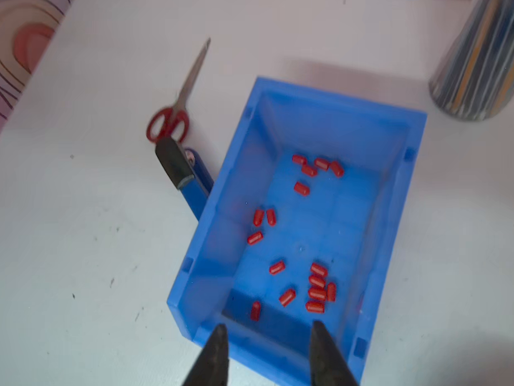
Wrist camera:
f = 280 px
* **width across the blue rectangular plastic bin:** 15.9 cm.
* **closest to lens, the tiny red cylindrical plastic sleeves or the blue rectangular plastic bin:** The blue rectangular plastic bin.
